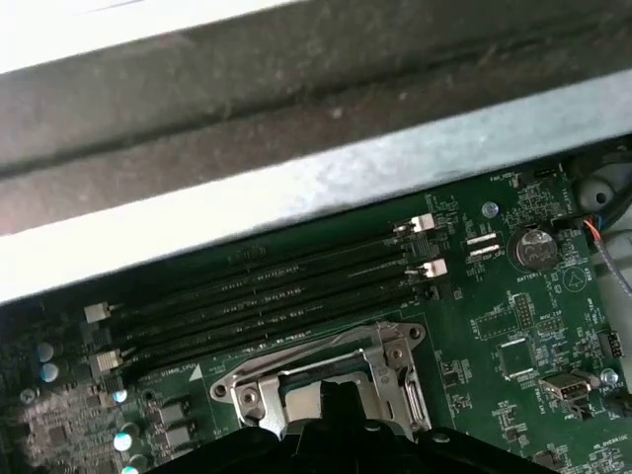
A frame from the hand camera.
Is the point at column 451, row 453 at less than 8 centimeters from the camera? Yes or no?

no

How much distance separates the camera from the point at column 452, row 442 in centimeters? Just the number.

10.3

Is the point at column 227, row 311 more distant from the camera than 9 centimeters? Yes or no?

yes

